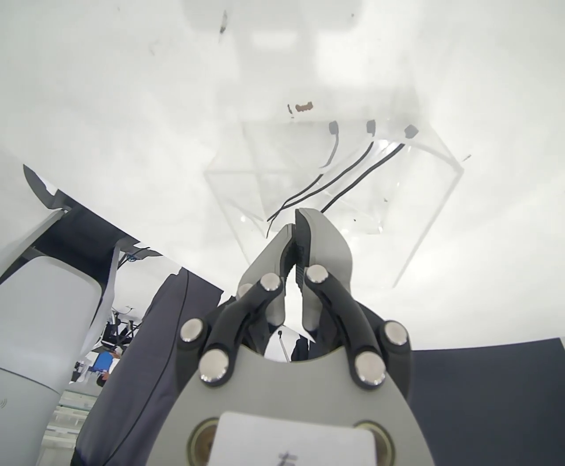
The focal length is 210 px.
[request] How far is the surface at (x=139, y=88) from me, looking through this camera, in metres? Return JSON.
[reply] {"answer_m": 0.098}
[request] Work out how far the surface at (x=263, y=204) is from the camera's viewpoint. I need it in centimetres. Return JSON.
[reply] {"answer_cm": 14.9}
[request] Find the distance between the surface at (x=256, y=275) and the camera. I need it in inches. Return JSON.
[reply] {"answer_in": 3.6}
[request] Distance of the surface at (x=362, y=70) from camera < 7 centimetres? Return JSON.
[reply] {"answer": false}
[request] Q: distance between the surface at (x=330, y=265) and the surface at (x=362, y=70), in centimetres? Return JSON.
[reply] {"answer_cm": 8.3}
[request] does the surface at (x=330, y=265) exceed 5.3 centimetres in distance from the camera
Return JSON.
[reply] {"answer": true}
